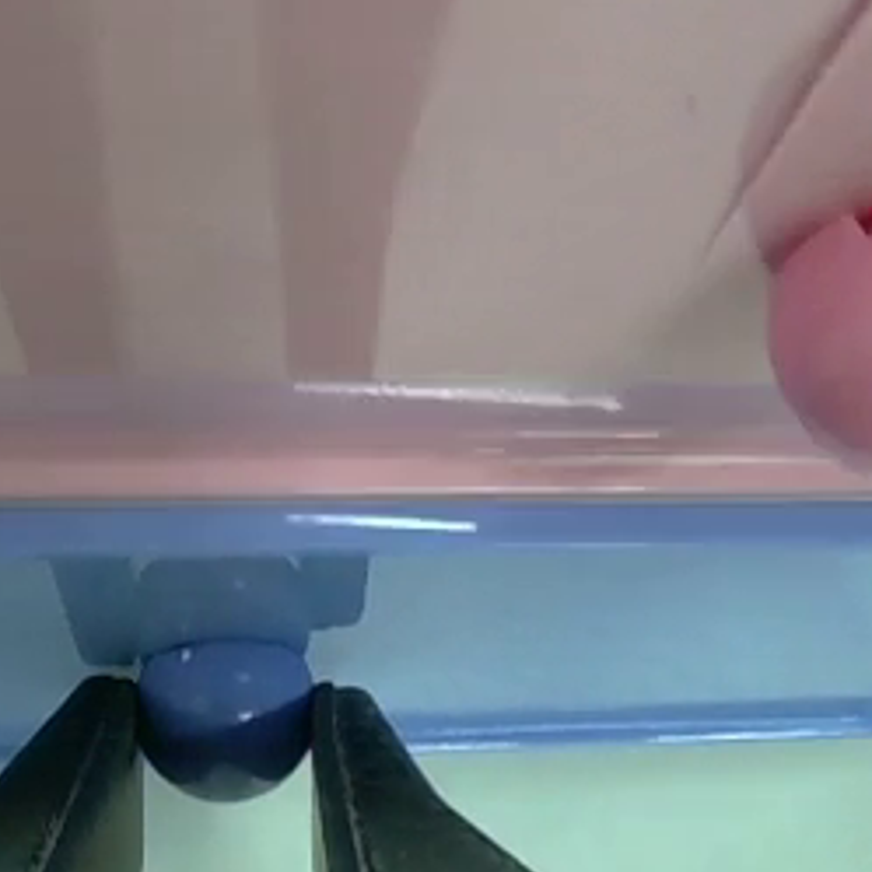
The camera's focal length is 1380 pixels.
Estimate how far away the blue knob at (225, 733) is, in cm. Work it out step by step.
True size: about 1.6 cm
Edges: (225, 642), (225, 800)
Apparent size = 800 - 642 = 158 px
Depth = focal length * true size / apparent size = 1380 * 1.6 / 158 = 14.0 cm
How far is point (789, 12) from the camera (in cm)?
7.3
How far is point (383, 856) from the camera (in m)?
0.094
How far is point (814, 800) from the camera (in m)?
0.182
